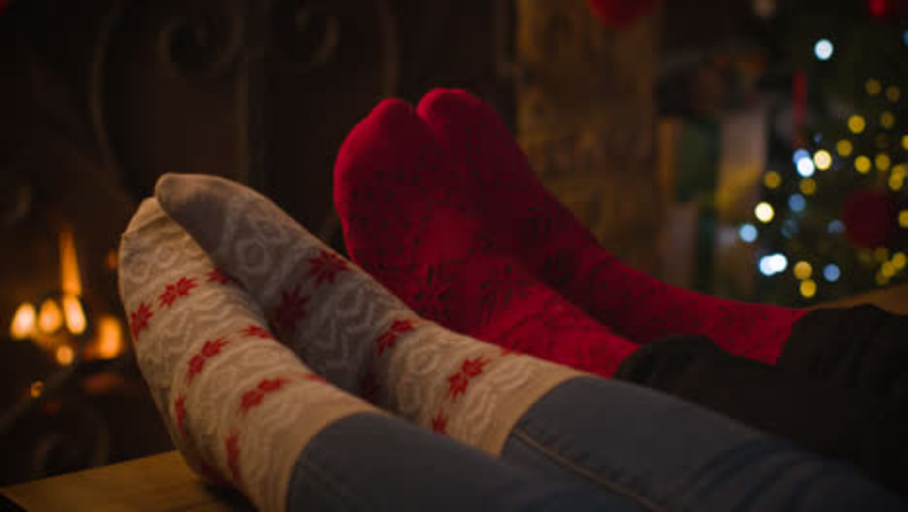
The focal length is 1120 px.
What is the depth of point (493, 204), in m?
1.020
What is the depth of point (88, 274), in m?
1.315
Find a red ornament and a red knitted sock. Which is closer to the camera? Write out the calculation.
Red ornament: at (870, 218), depth ≈ 157.4 cm
Red knitted sock: at (579, 249), depth ≈ 96.5 cm
Depths: 96.5 < 157.4
Answer: red knitted sock
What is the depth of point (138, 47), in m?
1.339
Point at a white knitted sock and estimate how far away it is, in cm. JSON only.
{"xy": [357, 319], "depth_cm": 73.5}
